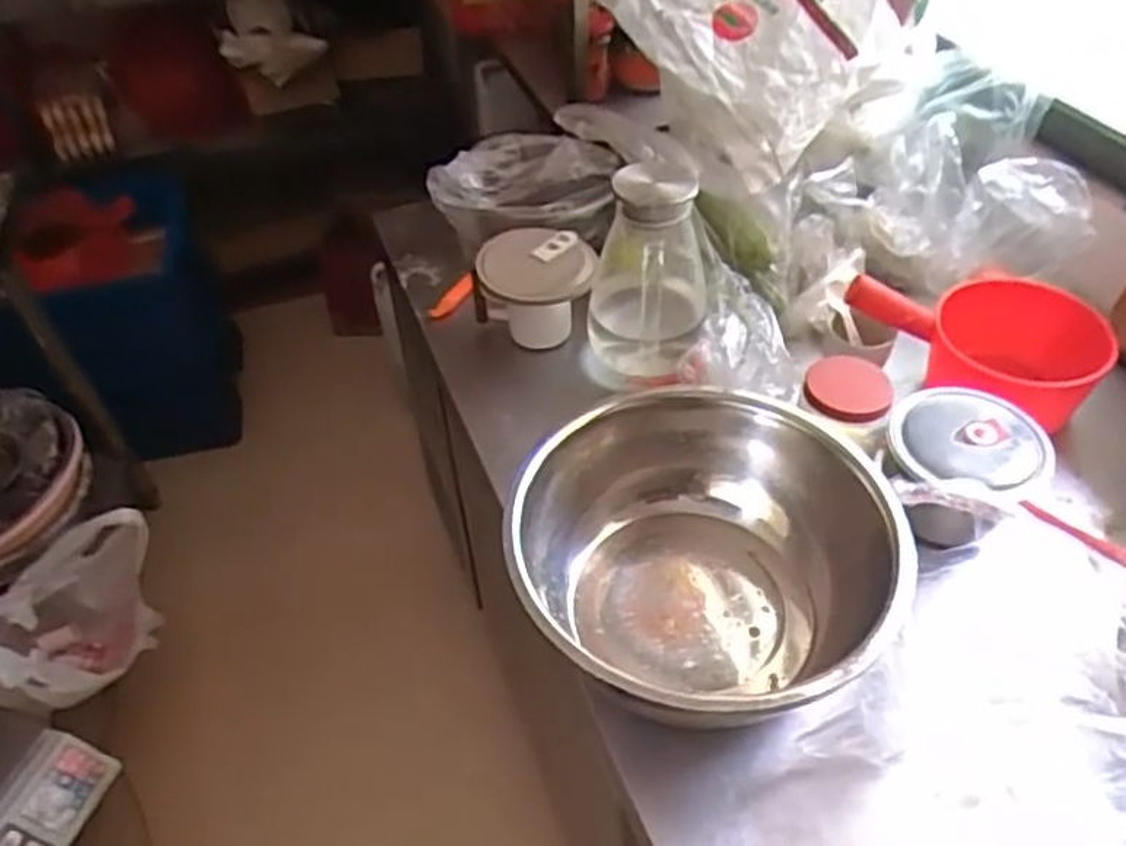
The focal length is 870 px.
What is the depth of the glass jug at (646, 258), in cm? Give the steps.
Endpoints: (676, 166), (633, 379)
Physical size ~ 25.1 cm
Size in pixels = sqrt((676 - 633)**2 + (379 - 166)**2) = 217 px
Distance = focal length * physical size / size in pixels = 870 * 25.1 / 217 = 100.6 cm
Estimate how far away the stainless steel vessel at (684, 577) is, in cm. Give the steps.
Endpoints: (504, 556), (917, 556)
Physical size ~ 36.9 cm
Size in pixels = 917 - 504 = 413 px
Distance = focal length * physical size / size in pixels = 870 * 36.9 / 413 = 77.7 cm
